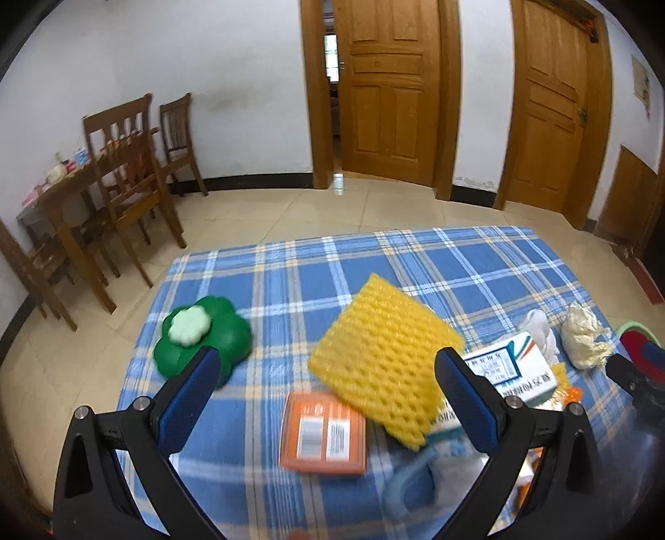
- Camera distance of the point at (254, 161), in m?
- 1.76 m.
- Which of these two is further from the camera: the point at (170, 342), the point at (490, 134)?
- The point at (490, 134).
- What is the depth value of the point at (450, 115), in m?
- 1.24 m.
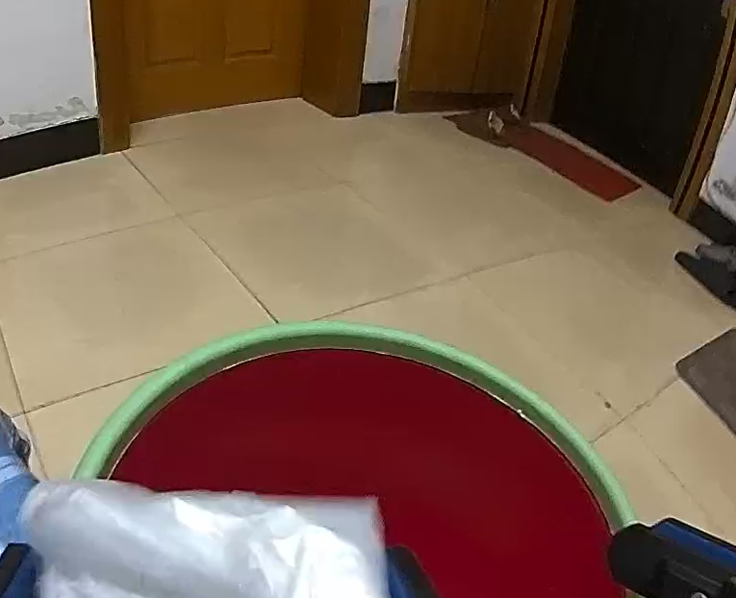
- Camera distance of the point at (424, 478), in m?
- 0.33 m.
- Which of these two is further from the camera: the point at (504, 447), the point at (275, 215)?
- The point at (275, 215).
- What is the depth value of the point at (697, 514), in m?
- 0.96 m.
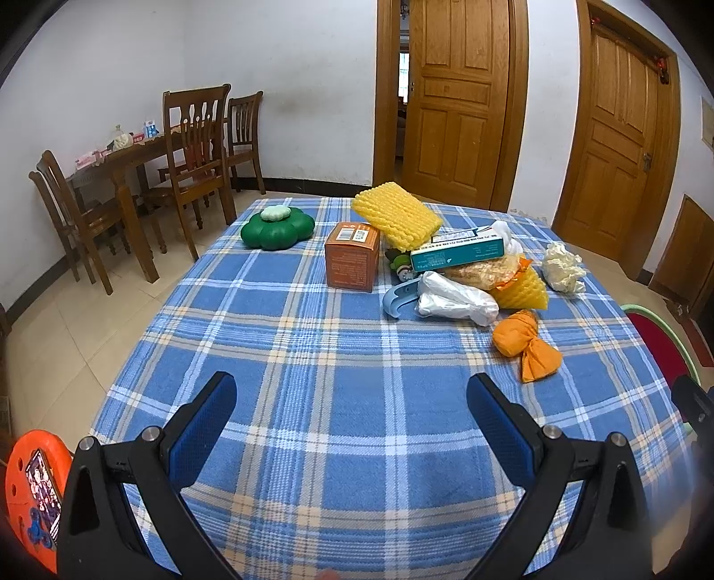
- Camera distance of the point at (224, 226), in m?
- 1.73 m.
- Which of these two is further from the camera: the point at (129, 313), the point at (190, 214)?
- The point at (190, 214).
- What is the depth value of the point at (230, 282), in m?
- 0.28 m.
